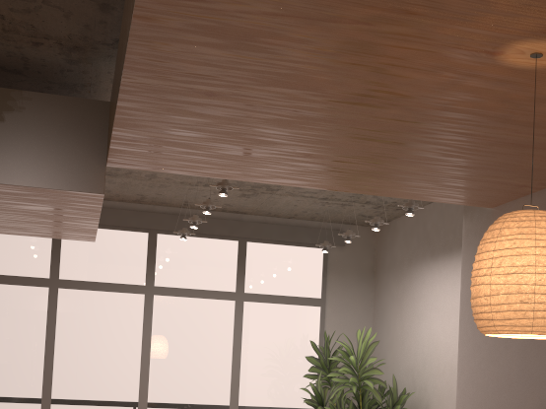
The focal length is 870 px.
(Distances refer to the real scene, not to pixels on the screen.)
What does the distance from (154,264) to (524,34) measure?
718 cm

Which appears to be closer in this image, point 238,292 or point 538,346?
point 538,346

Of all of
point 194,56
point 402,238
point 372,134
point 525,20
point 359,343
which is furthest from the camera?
point 402,238

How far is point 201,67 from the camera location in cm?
361

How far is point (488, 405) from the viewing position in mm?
5663

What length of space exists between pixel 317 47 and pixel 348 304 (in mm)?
7164

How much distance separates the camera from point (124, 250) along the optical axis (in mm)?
9756

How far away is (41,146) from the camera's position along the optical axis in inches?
211

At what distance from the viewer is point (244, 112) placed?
4176 mm

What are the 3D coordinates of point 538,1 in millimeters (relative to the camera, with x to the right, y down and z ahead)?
(838, -633, 2812)

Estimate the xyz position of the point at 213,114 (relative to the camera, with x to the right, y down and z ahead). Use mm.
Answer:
(-279, -416, 4240)

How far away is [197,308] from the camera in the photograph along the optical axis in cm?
981

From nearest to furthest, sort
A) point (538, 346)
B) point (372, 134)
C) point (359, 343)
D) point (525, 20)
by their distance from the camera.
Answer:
point (525, 20)
point (372, 134)
point (538, 346)
point (359, 343)

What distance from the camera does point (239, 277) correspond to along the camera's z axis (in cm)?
998

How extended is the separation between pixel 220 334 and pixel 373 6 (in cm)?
726

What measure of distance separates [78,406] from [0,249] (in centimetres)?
187

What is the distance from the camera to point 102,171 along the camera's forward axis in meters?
5.42

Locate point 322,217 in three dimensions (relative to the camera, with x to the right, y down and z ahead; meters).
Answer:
(0.57, 0.15, 10.03)

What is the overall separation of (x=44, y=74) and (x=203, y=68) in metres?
2.43

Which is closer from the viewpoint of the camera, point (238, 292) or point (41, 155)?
point (41, 155)

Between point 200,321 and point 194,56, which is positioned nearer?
point 194,56

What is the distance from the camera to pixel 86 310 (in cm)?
954

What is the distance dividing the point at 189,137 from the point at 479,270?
2085 mm
